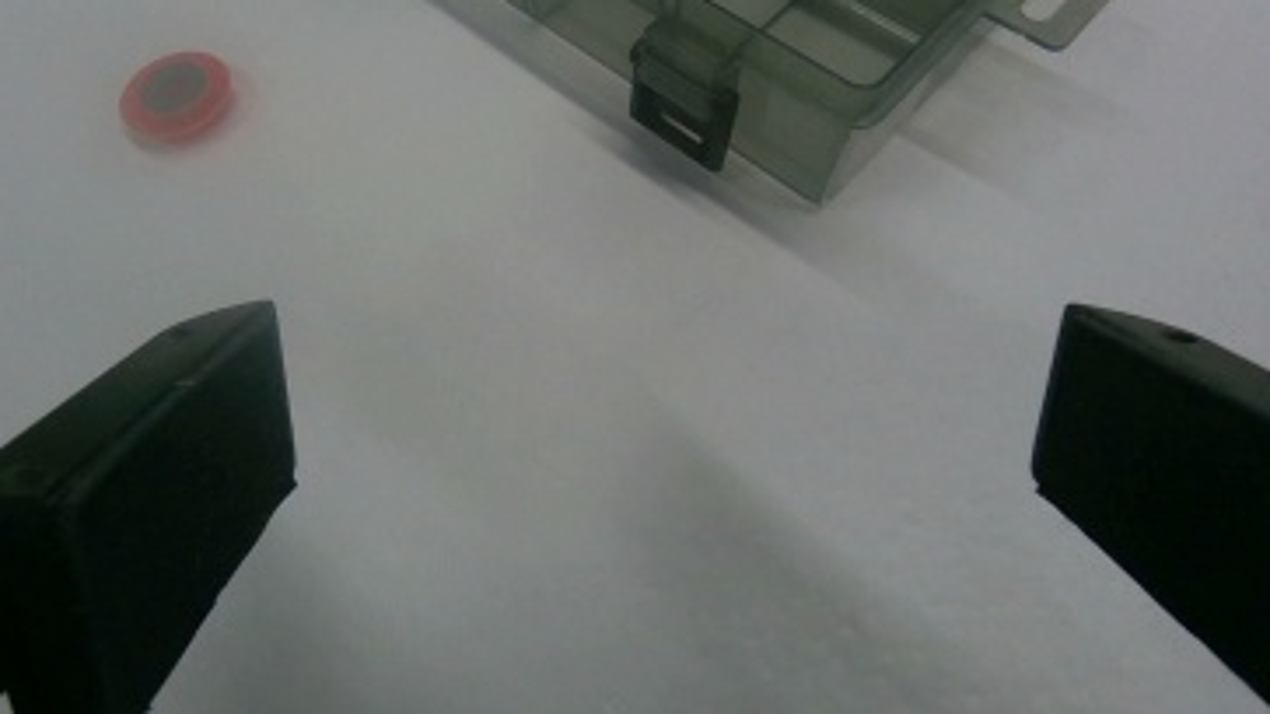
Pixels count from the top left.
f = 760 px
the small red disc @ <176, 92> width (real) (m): 0.030
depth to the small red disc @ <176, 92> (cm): 19.9
